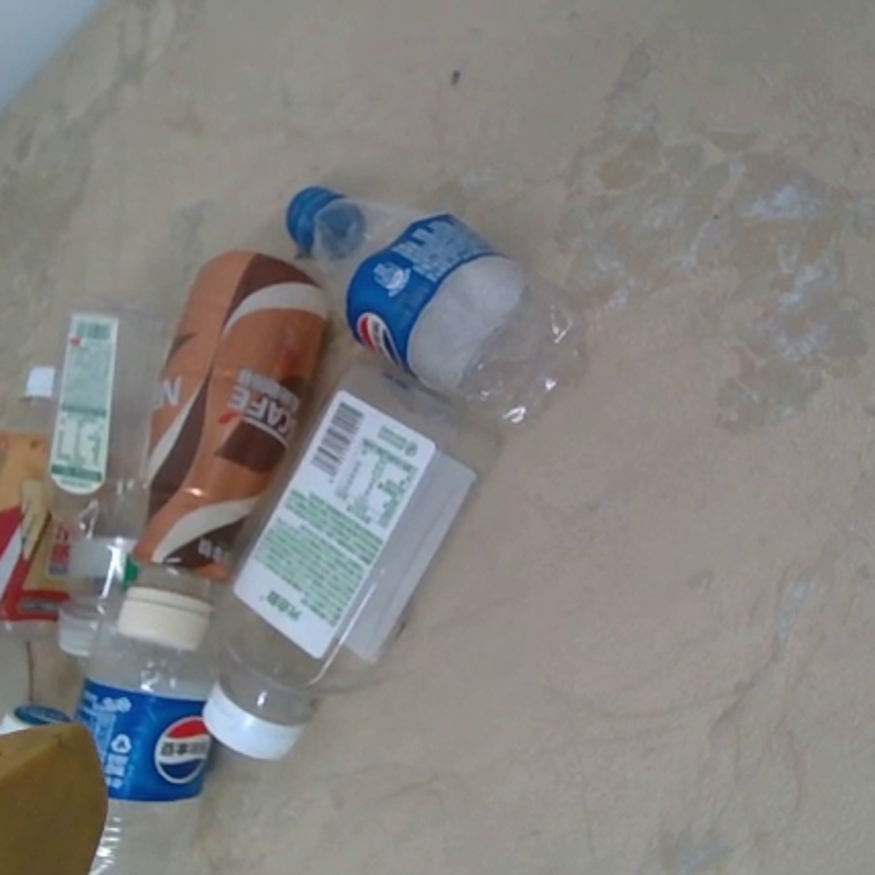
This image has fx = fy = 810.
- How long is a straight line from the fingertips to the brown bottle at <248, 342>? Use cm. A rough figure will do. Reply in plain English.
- From the fingertips, the distance to the brown bottle at <248, 342> comes to 27 cm.
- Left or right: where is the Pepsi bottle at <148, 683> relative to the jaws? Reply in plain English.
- Aligning the TCP with the Pepsi bottle at <148, 683> requires a shift to the left.
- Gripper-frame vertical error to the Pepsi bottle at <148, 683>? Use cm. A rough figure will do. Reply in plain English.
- The up/down offset of the Pepsi bottle at <148, 683> from the tool axis, in the end effector's frame, is 15 cm down.
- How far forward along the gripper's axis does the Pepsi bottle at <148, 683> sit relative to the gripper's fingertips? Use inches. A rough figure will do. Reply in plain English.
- For the fingertips to be even with the Pepsi bottle at <148, 683>, the arm must advance 7 in.
